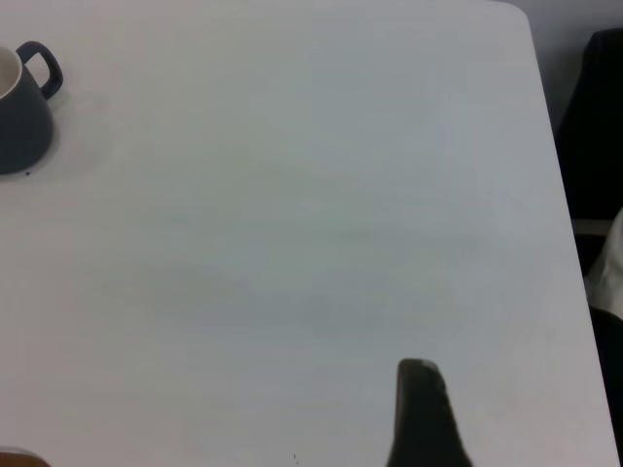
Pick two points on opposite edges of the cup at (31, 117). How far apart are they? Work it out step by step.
Actual span: about 10.9 cm
Opposite edges: (31, 42), (31, 164)
Span in the image = 164 - 42 = 122 px
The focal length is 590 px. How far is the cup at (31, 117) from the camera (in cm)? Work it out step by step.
Distance = focal length * actual span / span in the image = 590 * 10.9 / 122 = 52.7 cm
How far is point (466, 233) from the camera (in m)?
0.548
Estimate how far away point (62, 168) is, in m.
0.553
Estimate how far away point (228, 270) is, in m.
0.512
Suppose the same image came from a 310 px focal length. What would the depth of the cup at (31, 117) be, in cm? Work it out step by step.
Distance = focal length * actual span / span in the image = 310 * 10.9 / 122 = 27.7 cm
